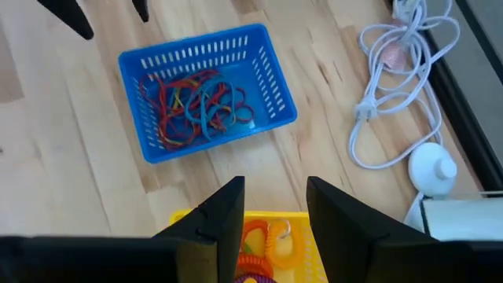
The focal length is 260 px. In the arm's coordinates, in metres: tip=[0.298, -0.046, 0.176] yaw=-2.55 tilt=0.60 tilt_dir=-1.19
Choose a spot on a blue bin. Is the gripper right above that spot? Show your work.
Blue bin: pixel (234, 50)
Where the gripper would land: (238, 196)
Offset right in the image: about -0.009 m
Offset up in the image: about 0.164 m
Image right, in the arm's axes = (cos(yaw), sin(yaw)) = (cos(-2.55), sin(-2.55)) = (-0.830, -0.558)
Image up, in the arm's axes = (-sin(yaw), cos(yaw)) = (0.558, -0.830)
Move = offset right * image right + offset up * image up = -0.009 * (-0.830, -0.558) + 0.164 * (0.558, -0.830) = (0.099, -0.131) m
New position = tip + move = (0.298, -0.046) + (0.099, -0.131) = (0.397, -0.177) m
Length of the move = sqrt(0.099^2 + (-0.131)^2) = 0.164 m
Lined up (within 0.02 m)? 0.164 >= 0.02, so no
